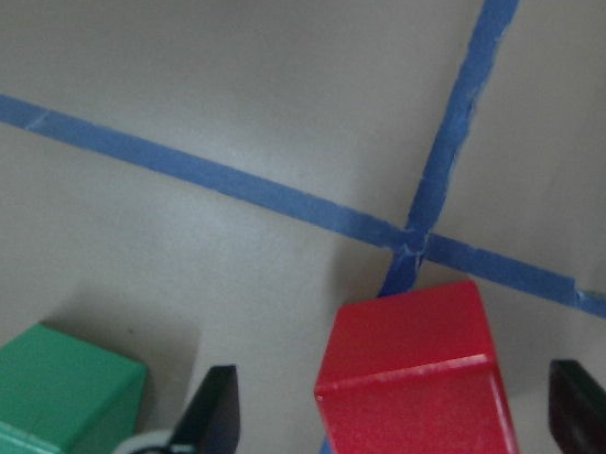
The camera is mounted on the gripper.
[request] If I'm looking through this camera, how far away is the red block? (Unit: cm)
[reply] 13.1 centimeters.
[request] Compute the lateral displacement of the red block from the center of the fingertips. (Unit: cm)
[reply] 0.3 centimeters to the right.
